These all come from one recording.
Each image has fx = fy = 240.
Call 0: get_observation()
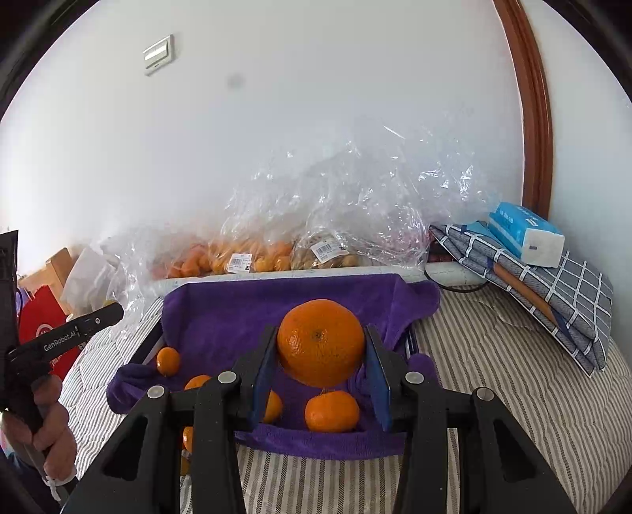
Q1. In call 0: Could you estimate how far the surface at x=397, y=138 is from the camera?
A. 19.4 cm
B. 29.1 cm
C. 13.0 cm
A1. B

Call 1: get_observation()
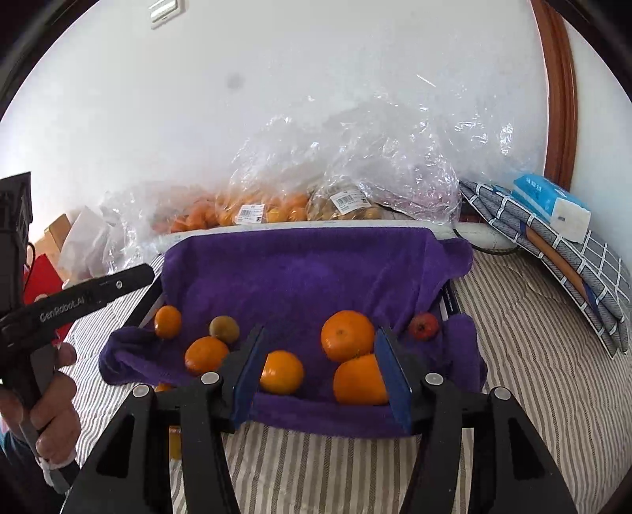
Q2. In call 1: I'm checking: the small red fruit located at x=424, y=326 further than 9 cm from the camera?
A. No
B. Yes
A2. B

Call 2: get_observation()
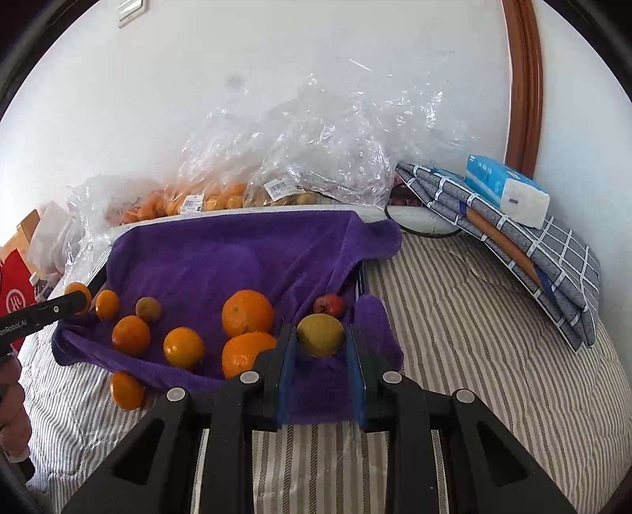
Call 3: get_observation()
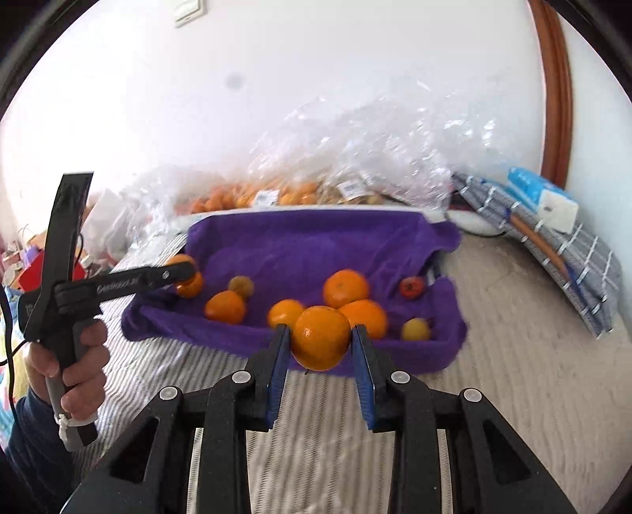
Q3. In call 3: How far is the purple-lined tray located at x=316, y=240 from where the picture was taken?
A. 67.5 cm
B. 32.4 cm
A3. B

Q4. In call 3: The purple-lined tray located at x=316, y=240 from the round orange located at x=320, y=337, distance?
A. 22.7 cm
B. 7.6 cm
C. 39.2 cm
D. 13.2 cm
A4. A

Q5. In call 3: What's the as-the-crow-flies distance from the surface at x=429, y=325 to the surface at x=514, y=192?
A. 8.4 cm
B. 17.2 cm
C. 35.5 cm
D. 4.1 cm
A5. C

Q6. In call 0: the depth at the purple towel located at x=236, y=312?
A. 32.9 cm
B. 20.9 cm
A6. A

